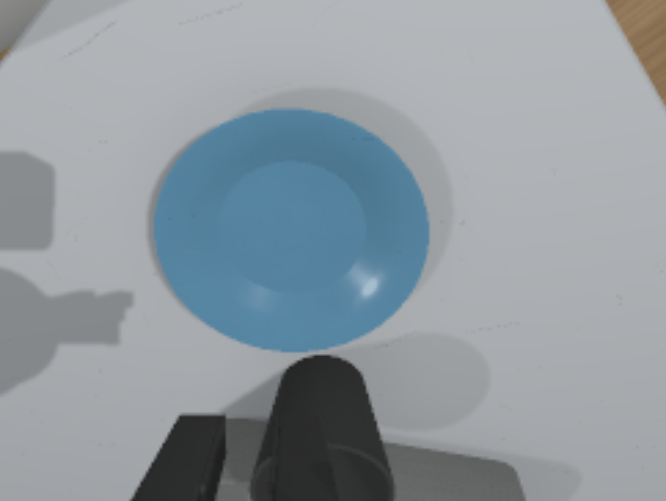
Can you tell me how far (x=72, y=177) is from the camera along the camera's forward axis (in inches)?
13.30

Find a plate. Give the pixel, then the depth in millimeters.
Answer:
[293,229], 352 millimeters

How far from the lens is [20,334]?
0.390 m

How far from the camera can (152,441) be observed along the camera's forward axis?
1.451 ft

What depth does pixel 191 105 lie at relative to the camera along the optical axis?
321 millimetres

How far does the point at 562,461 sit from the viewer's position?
0.457 meters

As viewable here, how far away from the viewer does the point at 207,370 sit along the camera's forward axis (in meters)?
0.408

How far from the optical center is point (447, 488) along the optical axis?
1.378 ft

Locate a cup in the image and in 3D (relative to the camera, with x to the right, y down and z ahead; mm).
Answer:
(345, 428), at (5, 99, 335)

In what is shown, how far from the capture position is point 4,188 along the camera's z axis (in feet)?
1.115
